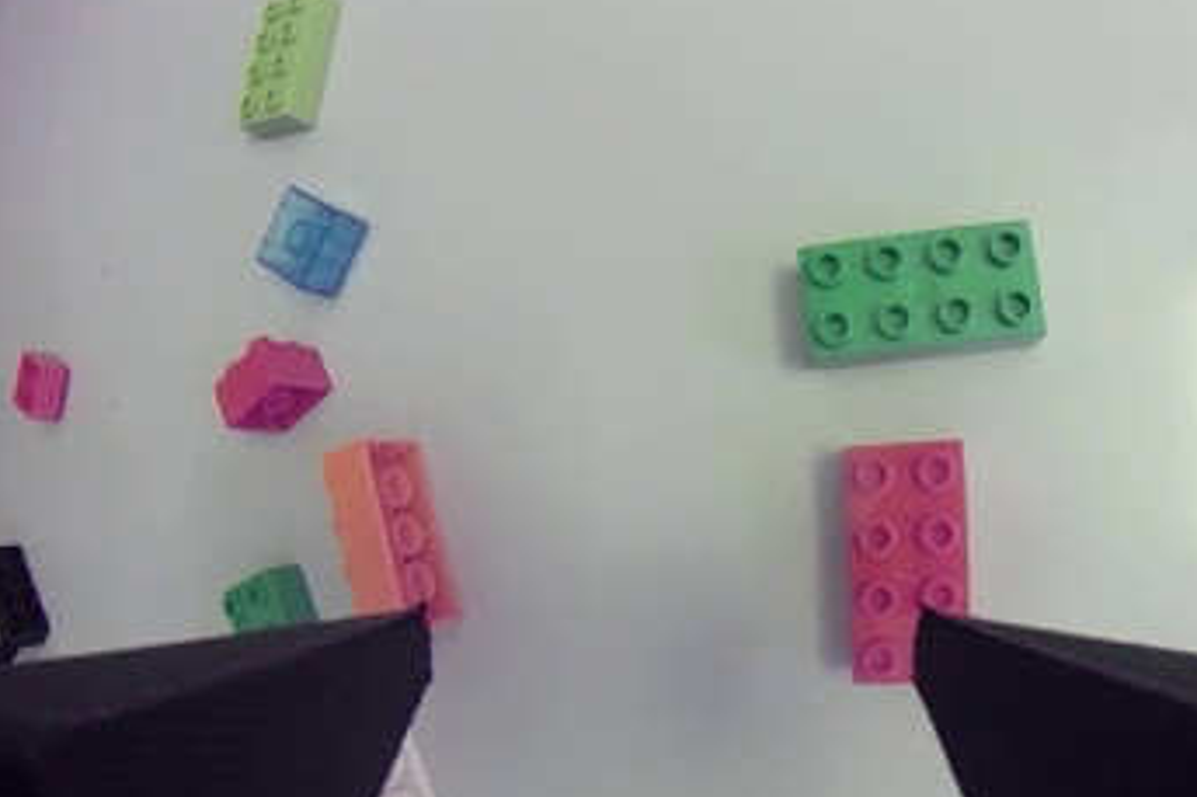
For a narrow frame that holds only half the photo, right or left, which half should go in so the long green brick located at (923, 294) is included?
right

Which side of centre, right or left, is the only one the long green brick located at (923, 294) is absent from?
left

Someone sees this photo reflected in a mirror. Which half, right or left, should they look at to find the long red brick located at (906, 551)?
left

